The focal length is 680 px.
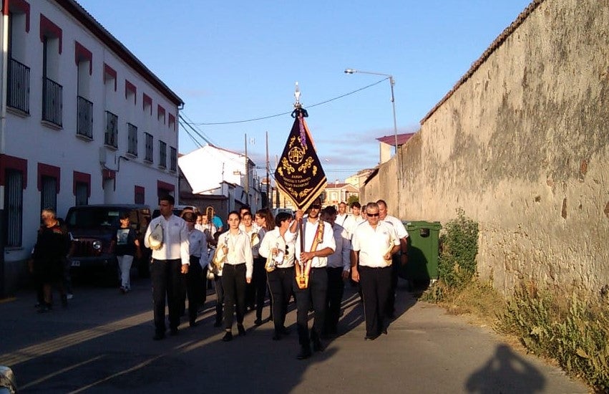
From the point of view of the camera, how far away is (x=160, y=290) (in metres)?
9.55

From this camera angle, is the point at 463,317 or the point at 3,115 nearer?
the point at 463,317

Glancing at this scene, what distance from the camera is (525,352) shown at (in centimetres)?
809

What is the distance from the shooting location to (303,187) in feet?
33.4

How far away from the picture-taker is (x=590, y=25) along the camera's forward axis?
7969mm

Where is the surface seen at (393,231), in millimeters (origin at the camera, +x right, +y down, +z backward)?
(1268, 486, -9680)

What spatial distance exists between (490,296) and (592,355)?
16.7 feet

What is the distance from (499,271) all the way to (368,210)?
3.28m

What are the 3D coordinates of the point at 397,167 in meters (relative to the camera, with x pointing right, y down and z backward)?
(3.45, -1.07, -25.09)

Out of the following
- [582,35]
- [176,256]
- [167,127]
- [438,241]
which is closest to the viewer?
[582,35]

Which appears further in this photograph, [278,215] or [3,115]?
[3,115]

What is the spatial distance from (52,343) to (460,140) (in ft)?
30.3

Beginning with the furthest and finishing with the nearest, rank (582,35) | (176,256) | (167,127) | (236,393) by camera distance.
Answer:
1. (167,127)
2. (176,256)
3. (582,35)
4. (236,393)

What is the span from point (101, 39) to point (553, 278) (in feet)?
58.1

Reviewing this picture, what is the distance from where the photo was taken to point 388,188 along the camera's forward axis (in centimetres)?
2884

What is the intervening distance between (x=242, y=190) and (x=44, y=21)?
148ft

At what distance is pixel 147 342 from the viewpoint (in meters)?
9.29

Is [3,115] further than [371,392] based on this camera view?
Yes

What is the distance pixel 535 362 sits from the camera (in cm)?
764

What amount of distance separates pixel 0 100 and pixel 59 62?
404 cm

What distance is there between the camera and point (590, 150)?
7.91 metres

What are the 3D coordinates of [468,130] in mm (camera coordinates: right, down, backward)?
(3365, -1359, -13914)

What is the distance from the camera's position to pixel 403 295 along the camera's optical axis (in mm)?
14289
